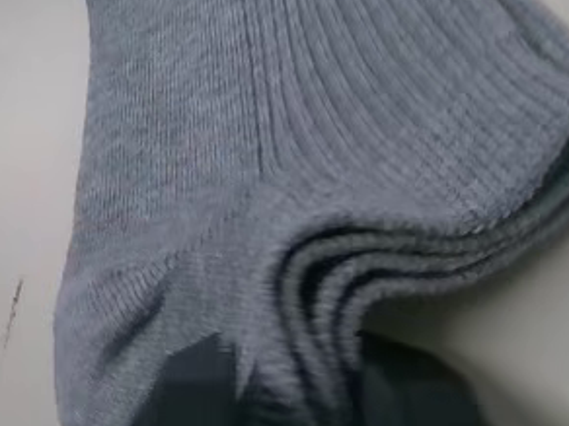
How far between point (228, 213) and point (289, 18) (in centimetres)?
3.8

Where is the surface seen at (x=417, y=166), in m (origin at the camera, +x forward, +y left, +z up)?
(0.100, -0.017, 0.006)

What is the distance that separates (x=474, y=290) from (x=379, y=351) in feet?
0.052

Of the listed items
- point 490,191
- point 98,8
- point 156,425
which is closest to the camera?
point 156,425

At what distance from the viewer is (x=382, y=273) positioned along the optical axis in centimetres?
9.3

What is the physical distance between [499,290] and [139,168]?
75mm

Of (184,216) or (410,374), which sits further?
(184,216)

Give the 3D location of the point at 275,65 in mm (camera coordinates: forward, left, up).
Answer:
(131, 2, 25)

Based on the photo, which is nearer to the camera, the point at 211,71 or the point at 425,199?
the point at 425,199

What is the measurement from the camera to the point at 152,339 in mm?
118

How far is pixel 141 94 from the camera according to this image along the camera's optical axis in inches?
6.04

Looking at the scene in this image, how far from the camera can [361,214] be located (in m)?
0.093

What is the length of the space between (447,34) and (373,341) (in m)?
0.048

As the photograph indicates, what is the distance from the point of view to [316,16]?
0.426ft

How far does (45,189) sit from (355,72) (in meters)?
0.087

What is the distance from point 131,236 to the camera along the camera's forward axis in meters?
0.134

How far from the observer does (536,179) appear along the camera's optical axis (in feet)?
0.300

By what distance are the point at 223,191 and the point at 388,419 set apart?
58 mm

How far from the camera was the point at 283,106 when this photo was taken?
12.6 centimetres

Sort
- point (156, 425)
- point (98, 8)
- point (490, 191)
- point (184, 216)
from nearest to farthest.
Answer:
1. point (156, 425)
2. point (490, 191)
3. point (184, 216)
4. point (98, 8)

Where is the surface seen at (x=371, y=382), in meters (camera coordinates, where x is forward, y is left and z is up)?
(0.081, -0.009, -0.018)

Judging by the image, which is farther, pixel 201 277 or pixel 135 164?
pixel 135 164

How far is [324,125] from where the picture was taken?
11.7cm
